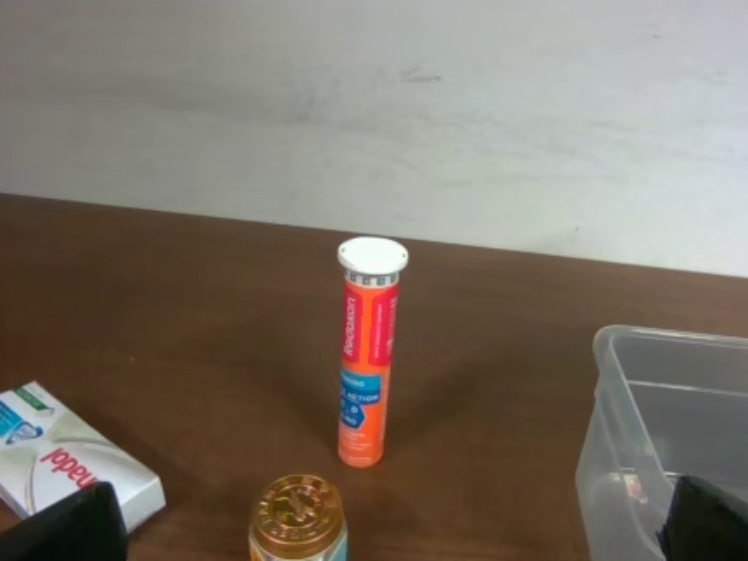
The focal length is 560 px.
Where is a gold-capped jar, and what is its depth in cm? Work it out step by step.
Pixel: (297, 520)
Edge pixels: (249, 542), (346, 542)
Size in the image = 346 - 249 = 97 px
Actual size ~ 4.1 cm
Depth = focal length * actual size / size in the image = 560 * 4.1 / 97 = 23.7 cm
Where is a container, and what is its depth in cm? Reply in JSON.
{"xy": [370, 256], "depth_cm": 27.7}
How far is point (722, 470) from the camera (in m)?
0.339
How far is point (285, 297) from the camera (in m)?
0.502
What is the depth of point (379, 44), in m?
0.542
